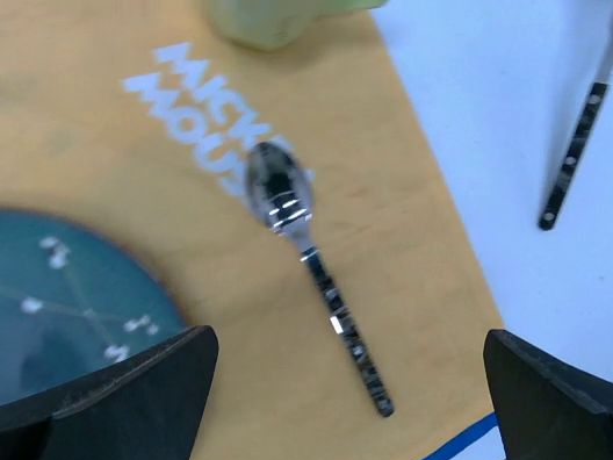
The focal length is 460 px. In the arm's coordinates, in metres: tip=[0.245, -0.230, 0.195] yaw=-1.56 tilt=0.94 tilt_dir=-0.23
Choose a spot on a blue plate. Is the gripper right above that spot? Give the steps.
Blue plate: pixel (70, 302)
Where the gripper would land: (281, 315)
Offset right in the image ~ -0.128 m
Offset up in the image ~ 0.008 m
Image right, in the arm's axes = (cos(yaw), sin(yaw)) = (cos(-1.56), sin(-1.56)) = (0.011, -1.000)
Image up, in the arm's axes = (-sin(yaw), cos(yaw)) = (1.000, 0.011)
Move = offset right * image right + offset up * image up = -0.128 * (0.011, -1.000) + 0.008 * (1.000, 0.011) = (0.007, 0.128) m
New position = tip + move = (0.245, -0.230) + (0.007, 0.128) = (0.252, -0.102) m
Length of the move = sqrt(0.007**2 + 0.128**2) = 0.128 m
Lined up (within 0.02 m)? 0.128 >= 0.02, so no
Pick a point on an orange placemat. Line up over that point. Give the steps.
Orange placemat: pixel (395, 232)
Where the gripper would land: (281, 315)
Offset right in the image ~ 0.083 m
Offset up in the image ~ 0.061 m
Image right, in the arm's axes = (cos(yaw), sin(yaw)) = (cos(-1.56), sin(-1.56)) = (0.011, -1.000)
Image up, in the arm's axes = (-sin(yaw), cos(yaw)) = (1.000, 0.011)
Move = offset right * image right + offset up * image up = 0.083 * (0.011, -1.000) + 0.061 * (1.000, 0.011) = (0.062, -0.082) m
New position = tip + move = (0.245, -0.230) + (0.062, -0.082) = (0.307, -0.312) m
Length of the move = sqrt(0.062**2 + (-0.082)**2) = 0.103 m
Lined up already (within 0.02 m)? 0.103 >= 0.02, so no
